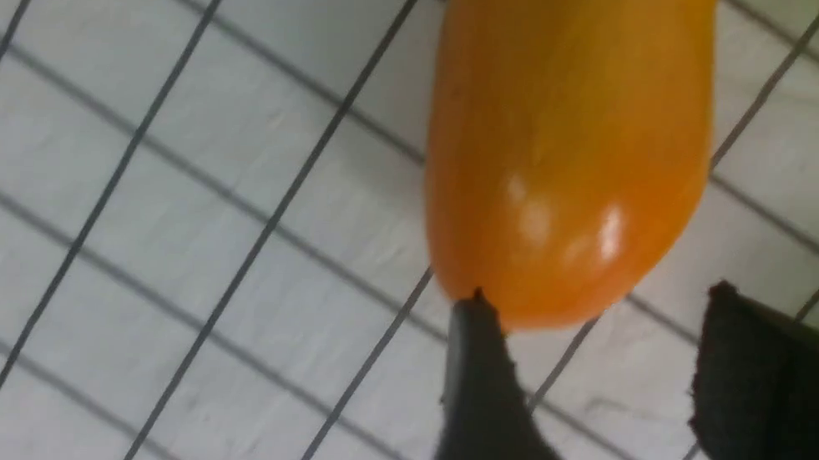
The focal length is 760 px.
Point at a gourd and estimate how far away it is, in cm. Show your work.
Position in the image: (567, 169)
Endpoints: (436, 79), (711, 102)
Size in the image = sqrt((711 - 436)**2 + (102 - 79)**2) = 276 px
Physical size ~ 6.4 cm
Distance from the camera = focal length * physical size / size in the image = 760 * 6.4 / 276 = 17.6 cm
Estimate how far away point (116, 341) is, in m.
0.24
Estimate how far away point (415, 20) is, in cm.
22.0
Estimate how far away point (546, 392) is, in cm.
23.5
